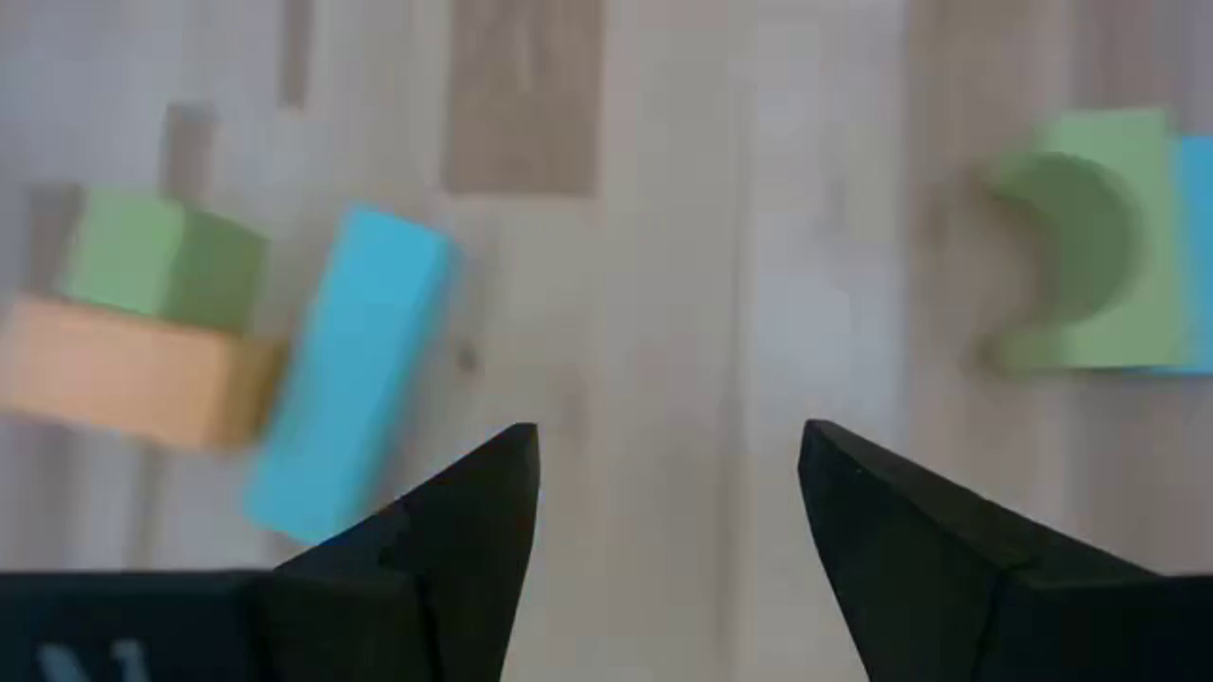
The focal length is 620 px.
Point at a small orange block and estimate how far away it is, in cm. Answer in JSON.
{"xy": [154, 379], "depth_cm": 15.3}
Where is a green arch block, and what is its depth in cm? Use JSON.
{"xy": [1092, 177], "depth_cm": 14.5}
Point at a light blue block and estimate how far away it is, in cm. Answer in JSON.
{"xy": [376, 309], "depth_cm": 16.6}
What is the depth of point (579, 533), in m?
0.17
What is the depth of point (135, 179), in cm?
18.9
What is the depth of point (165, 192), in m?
0.19
